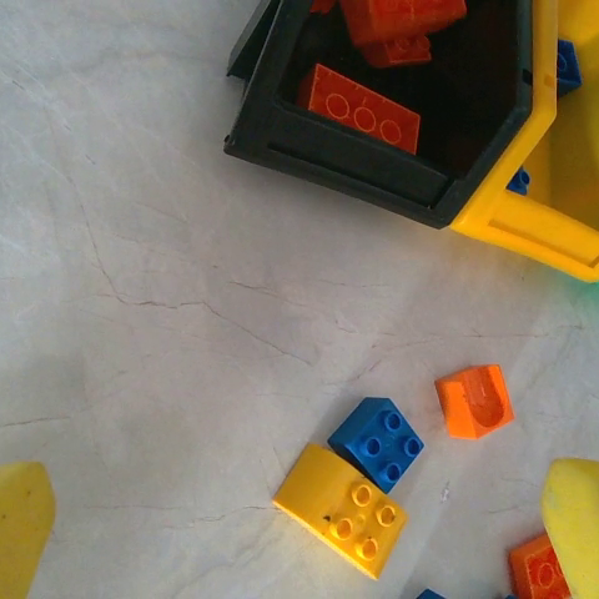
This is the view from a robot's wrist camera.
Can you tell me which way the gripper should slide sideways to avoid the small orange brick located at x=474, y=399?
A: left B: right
A
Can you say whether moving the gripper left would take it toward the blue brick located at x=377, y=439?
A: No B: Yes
A
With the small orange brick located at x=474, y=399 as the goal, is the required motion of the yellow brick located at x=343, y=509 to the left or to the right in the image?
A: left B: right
B
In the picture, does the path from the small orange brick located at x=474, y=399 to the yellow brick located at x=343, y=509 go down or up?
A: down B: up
A
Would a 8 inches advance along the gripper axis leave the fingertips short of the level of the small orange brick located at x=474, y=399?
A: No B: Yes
A
